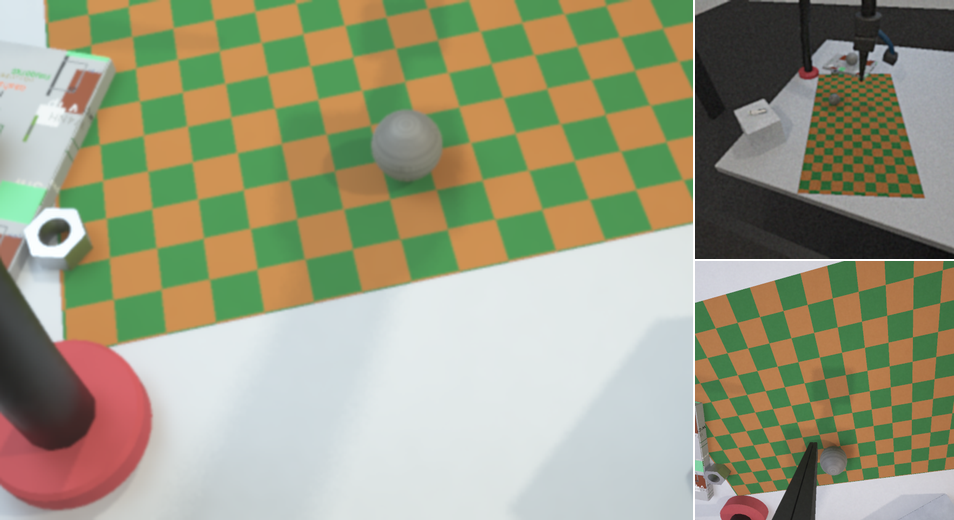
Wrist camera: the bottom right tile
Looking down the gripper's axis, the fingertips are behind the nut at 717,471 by 8.8 cm.
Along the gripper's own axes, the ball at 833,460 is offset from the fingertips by 1.4 cm to the right, 7.4 cm down and 6.4 cm forward.
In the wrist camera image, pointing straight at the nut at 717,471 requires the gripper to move down.
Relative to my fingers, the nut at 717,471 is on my left.
